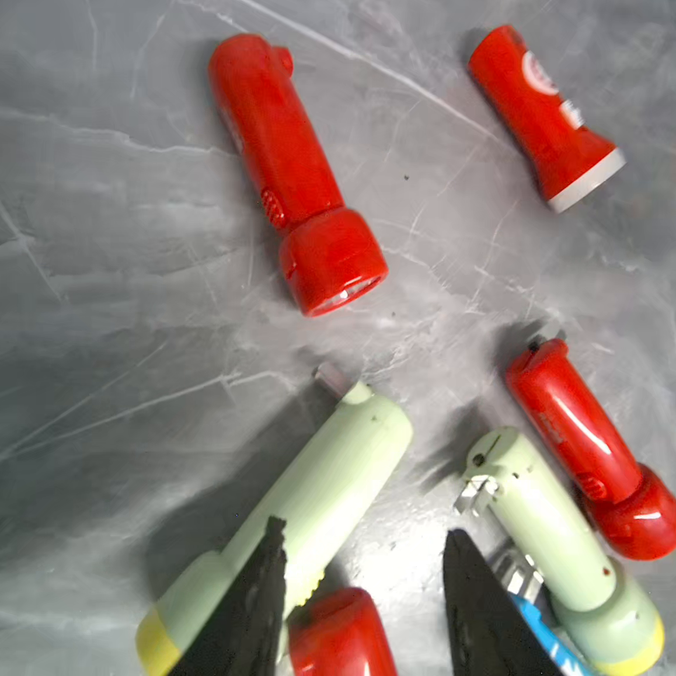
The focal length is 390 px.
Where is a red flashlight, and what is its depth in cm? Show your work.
Position in the image: (575, 159)
Opposite edges: (479, 44), (593, 189)
Size in pixels = √((593 - 479)² + (189 - 44)²) = 184 px
Physical size ≈ 11.6 cm
Distance = focal length × physical size / size in pixels = 390 × 11.6 / 184 = 24.6 cm
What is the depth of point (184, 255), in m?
0.181
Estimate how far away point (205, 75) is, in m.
0.201
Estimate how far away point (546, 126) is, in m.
0.253
